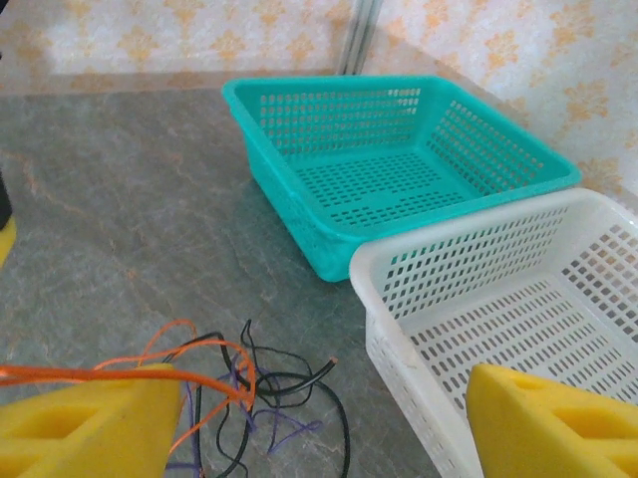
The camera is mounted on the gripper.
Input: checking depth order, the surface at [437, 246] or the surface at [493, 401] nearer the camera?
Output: surface at [493, 401]
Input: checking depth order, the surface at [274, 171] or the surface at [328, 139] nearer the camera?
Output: surface at [274, 171]
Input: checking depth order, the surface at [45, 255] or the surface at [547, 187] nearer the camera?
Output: surface at [45, 255]
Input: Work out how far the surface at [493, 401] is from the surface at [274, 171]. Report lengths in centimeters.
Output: 27.1
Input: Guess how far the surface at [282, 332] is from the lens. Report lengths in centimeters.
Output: 34.3
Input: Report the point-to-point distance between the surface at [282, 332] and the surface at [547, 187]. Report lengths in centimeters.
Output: 30.5
